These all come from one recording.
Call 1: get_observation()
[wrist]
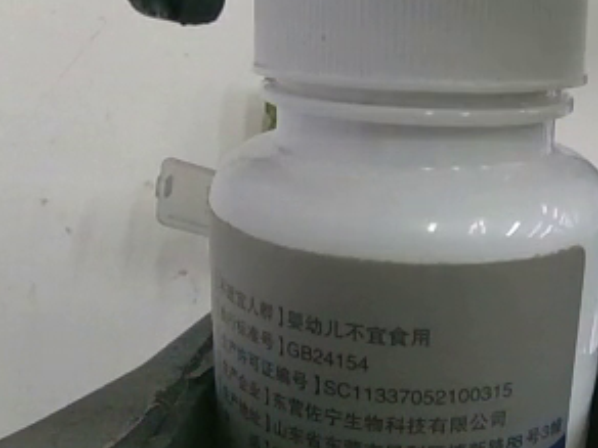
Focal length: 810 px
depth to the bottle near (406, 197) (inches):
3.2
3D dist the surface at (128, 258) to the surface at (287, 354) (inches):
9.3
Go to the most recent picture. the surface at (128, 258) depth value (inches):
12.4
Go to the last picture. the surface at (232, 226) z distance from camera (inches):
3.6
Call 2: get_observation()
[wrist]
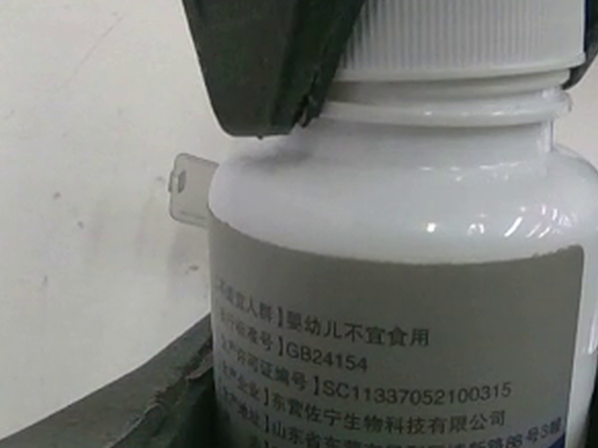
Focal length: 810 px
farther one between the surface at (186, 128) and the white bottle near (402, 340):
surface at (186, 128)
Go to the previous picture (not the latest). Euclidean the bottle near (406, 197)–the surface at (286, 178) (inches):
0.6
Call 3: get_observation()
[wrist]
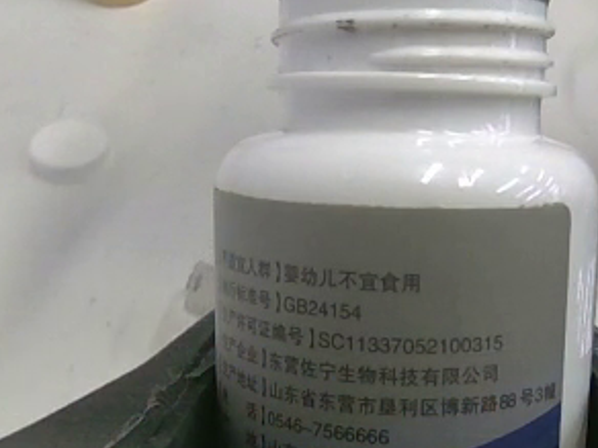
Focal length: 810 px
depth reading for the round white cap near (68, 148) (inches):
17.9
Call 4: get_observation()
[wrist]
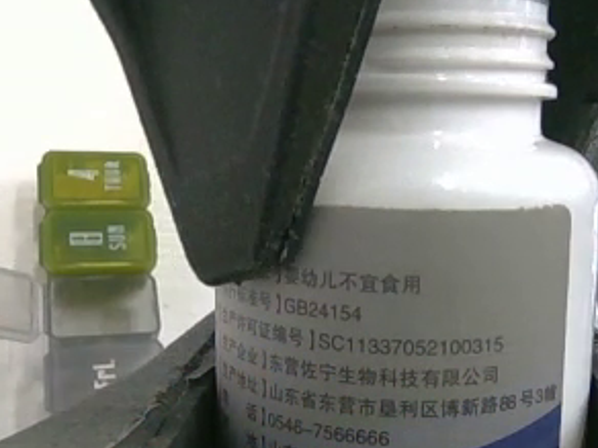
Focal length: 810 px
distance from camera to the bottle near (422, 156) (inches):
3.4
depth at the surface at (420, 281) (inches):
3.3
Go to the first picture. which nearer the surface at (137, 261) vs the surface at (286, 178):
surface at (286, 178)
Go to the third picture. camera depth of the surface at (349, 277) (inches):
3.3
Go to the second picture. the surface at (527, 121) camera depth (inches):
3.2
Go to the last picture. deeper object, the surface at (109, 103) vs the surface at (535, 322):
surface at (109, 103)
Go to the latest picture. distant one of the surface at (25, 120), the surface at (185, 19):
surface at (25, 120)
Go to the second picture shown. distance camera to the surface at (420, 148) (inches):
3.2
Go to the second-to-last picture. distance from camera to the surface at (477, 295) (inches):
3.3
